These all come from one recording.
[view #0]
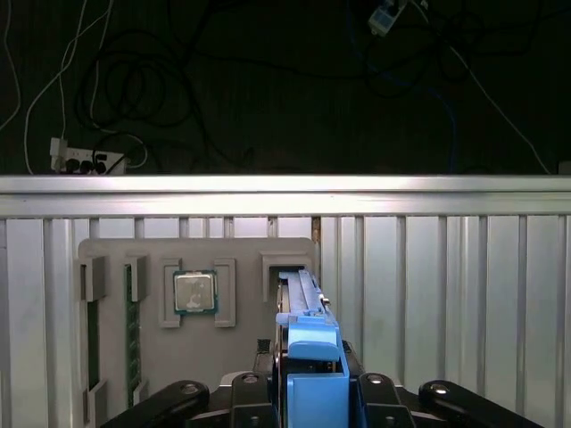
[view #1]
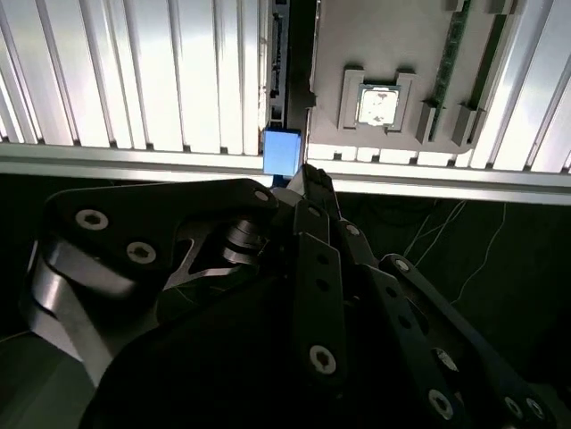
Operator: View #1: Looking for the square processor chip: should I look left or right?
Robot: right
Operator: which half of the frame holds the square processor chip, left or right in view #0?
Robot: left
